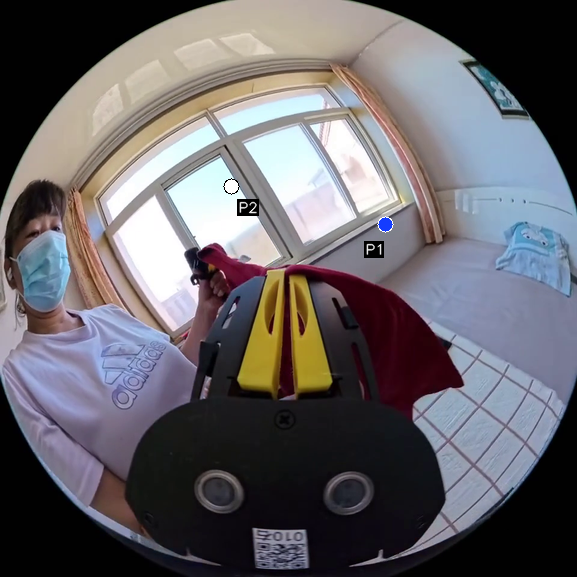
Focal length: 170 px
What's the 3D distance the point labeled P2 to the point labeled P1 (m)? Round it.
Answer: 1.4m
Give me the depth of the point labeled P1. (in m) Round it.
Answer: 1.3m
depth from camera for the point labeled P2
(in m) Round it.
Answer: 1.2m
